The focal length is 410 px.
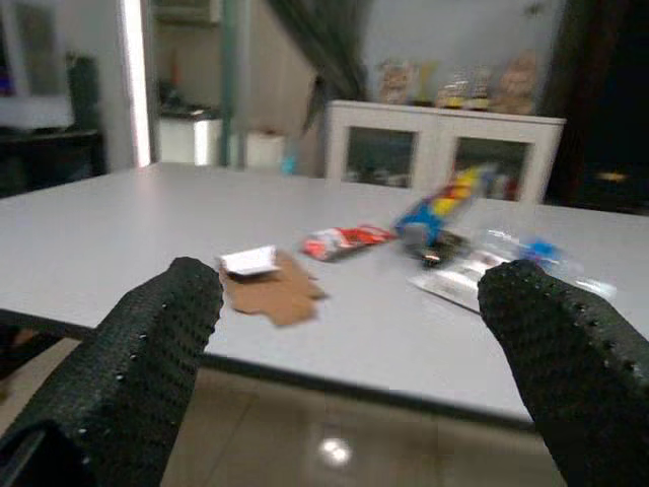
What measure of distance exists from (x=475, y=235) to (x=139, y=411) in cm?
60.7

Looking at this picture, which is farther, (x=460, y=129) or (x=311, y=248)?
(x=460, y=129)

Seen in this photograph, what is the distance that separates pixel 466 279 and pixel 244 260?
22.4 centimetres

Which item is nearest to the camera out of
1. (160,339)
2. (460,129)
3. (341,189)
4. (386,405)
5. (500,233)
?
(160,339)

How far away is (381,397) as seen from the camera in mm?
274

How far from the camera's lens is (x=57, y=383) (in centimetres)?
6.2

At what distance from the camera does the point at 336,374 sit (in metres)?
0.29

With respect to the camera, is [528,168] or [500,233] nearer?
[500,233]

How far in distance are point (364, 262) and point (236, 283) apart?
0.16 m

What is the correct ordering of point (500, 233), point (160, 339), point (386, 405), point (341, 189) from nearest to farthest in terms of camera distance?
point (160, 339) < point (386, 405) < point (500, 233) < point (341, 189)

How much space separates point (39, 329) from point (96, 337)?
12.99 inches

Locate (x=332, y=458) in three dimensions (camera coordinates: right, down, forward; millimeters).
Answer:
(23, 561, 1065)

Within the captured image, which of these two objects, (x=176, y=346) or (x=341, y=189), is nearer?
(x=176, y=346)

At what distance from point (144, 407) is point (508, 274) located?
76mm

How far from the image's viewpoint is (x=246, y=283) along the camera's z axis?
0.40 metres

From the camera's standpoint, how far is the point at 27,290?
0.37 meters

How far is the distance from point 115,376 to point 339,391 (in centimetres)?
23.8

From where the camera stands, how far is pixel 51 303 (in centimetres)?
34.9

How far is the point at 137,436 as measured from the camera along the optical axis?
64mm

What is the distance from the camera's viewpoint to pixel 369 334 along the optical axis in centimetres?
34.2

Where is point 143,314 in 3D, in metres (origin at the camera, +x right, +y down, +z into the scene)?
(-0.030, 0.012, 0.069)

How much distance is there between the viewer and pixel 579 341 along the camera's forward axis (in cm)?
7.3

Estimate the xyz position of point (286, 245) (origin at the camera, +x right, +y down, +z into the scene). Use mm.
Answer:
(-46, 4, 516)
